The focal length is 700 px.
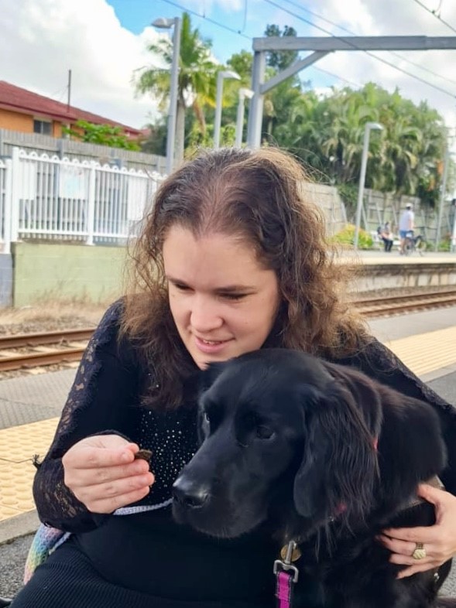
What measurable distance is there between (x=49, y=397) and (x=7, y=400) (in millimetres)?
335

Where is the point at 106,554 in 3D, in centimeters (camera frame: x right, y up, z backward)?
(-29, -59, -164)

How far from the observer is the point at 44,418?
5027 millimetres

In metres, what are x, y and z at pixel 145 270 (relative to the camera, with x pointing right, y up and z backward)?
(-0.24, 0.10, -2.02)

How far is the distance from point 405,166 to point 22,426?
43119mm

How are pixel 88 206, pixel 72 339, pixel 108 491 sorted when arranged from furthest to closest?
pixel 88 206, pixel 72 339, pixel 108 491

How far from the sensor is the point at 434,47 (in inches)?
457

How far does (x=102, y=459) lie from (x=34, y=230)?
10.7 m

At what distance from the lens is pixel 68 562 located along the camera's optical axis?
5.43 ft

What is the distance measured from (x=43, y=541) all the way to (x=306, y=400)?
33.0 inches

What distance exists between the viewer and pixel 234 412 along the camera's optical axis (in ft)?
5.06

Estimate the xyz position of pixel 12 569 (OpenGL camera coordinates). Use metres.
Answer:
(-0.86, -1.06, -2.79)

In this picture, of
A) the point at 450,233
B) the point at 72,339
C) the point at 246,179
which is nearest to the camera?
the point at 246,179

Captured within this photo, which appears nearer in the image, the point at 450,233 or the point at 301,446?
the point at 301,446

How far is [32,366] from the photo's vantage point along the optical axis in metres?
6.87

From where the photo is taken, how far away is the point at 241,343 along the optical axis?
173cm

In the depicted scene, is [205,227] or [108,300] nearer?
[205,227]

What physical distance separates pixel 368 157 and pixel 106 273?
111 ft

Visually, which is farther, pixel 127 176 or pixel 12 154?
pixel 127 176

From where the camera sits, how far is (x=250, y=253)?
5.39 ft

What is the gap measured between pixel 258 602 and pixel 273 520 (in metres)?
0.23

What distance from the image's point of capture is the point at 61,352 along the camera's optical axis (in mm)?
7289

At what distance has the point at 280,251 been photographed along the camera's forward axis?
1.71 metres
